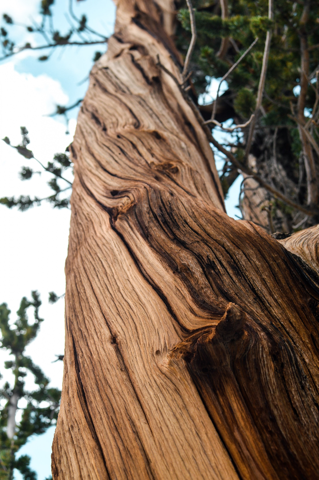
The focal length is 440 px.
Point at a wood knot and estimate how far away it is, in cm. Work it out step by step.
Pixel: (212, 337)
Opposite edges: (171, 357), (245, 314)
Apparent span = √((245 − 171)² + (357 − 314)²) = 86 px
Physical span ≈ 15.1 cm
Distance from the camera = focal length × physical span / apparent span = 440 × 15.1 / 86 = 77.3 cm
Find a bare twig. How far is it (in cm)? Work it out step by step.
Pixel: (230, 154)
Opposite edges: (158, 55), (311, 216)
Apparent span = √((311 − 158)² + (216 − 55)²) = 222 px
Physical span ≈ 73.0 cm
Distance from the camera = focal length × physical span / apparent span = 440 × 73.0 / 222 = 144.7 cm
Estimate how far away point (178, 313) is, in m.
0.85
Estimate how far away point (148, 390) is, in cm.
79.7
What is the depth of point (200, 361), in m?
0.78
